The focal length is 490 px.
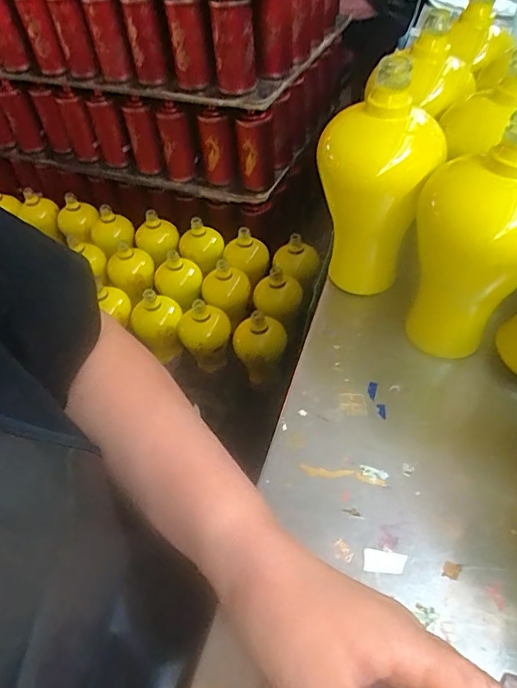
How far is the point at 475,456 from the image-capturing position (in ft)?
1.310

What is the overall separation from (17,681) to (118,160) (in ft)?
4.374

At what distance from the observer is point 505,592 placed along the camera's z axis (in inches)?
12.98

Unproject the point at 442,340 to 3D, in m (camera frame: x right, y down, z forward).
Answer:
(0.172, -0.004, 0.460)

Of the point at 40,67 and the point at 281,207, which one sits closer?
the point at 40,67

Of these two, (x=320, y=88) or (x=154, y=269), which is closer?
(x=154, y=269)

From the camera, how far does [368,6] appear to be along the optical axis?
1.460 meters

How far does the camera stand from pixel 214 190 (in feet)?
4.126

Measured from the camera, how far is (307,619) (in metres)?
0.215

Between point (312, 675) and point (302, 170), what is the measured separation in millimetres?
1389

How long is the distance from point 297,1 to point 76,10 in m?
0.477

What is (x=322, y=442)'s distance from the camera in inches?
16.13

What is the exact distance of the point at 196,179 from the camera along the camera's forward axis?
4.142 feet

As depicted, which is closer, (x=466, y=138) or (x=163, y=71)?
(x=466, y=138)

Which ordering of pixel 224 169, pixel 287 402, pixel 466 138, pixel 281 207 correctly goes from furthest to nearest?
1. pixel 281 207
2. pixel 224 169
3. pixel 466 138
4. pixel 287 402

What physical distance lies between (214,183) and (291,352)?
495mm

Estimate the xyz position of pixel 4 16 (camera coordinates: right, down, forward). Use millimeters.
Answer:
(-582, -752, 1124)

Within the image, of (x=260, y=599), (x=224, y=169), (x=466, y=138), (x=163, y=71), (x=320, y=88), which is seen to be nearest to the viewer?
(x=260, y=599)

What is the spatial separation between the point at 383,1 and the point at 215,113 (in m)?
0.686

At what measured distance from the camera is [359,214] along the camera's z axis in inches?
18.33

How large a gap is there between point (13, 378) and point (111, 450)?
8.6cm

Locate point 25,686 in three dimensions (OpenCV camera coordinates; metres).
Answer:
(-0.094, 0.139, 0.198)

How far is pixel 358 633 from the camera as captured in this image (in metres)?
0.214
